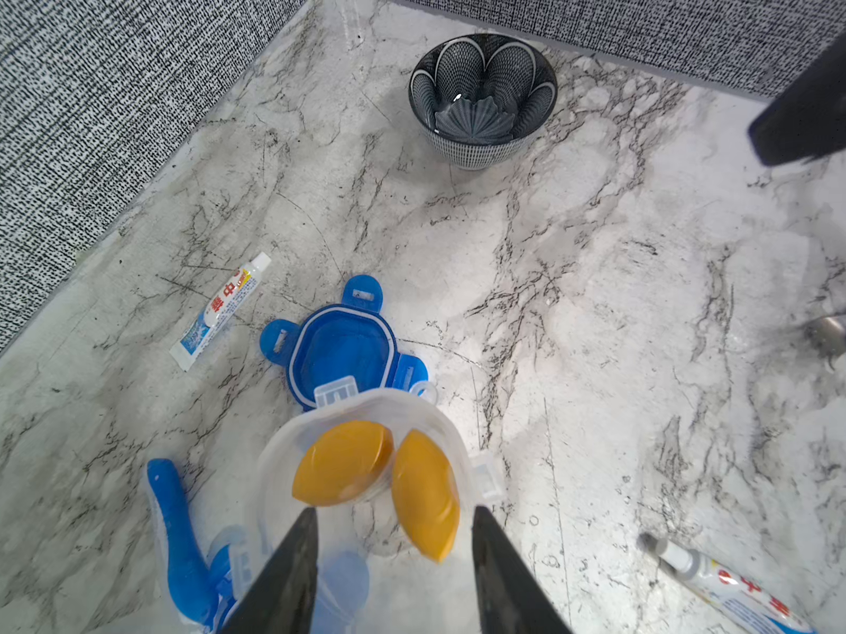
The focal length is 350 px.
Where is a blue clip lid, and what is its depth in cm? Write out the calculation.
Position in the image: (340, 344)
Opposite edges: (288, 383), (390, 328)
Apparent size = √((390 - 288)² + (383 - 328)²) = 116 px
Physical size ≈ 8.4 cm
Depth = focal length × physical size / apparent size = 350 × 8.4 / 116 = 25.3 cm
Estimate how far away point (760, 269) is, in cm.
26.7
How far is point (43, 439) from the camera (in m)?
0.268
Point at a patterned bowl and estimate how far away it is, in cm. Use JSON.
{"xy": [481, 80], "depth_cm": 31.2}
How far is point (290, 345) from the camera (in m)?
0.272
